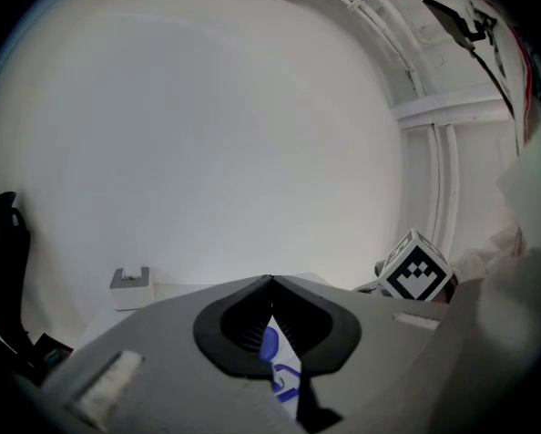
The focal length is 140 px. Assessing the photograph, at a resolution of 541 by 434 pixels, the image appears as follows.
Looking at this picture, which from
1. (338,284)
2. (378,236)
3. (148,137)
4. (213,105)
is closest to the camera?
(148,137)

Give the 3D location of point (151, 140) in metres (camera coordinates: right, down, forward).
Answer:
(-0.357, -0.226, 0.300)

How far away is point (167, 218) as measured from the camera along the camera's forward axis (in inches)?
14.23

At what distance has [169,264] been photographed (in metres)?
0.38

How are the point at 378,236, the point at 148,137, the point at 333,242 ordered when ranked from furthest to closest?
the point at 378,236 > the point at 333,242 > the point at 148,137

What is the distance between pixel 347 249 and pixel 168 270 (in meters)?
0.83

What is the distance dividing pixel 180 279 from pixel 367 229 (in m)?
1.00

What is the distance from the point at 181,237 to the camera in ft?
1.28

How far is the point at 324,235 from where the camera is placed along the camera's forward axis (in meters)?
0.62

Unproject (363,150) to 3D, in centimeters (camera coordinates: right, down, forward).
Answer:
(54.1, -37.6, 65.9)

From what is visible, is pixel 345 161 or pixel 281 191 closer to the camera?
pixel 281 191

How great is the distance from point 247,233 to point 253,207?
9.5cm

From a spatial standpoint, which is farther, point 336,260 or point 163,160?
point 336,260

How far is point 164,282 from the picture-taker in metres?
0.38

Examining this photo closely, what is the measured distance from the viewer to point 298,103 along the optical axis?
46.0 cm

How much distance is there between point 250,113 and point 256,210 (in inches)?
13.42

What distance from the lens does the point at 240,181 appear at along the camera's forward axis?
17.08 inches

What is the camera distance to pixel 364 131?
65.1cm

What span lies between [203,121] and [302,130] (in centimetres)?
37.1

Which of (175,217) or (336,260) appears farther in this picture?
(336,260)

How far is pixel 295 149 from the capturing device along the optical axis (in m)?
0.49

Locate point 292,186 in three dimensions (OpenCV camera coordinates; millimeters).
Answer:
(85, -116, 510)

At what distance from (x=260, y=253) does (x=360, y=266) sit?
734mm
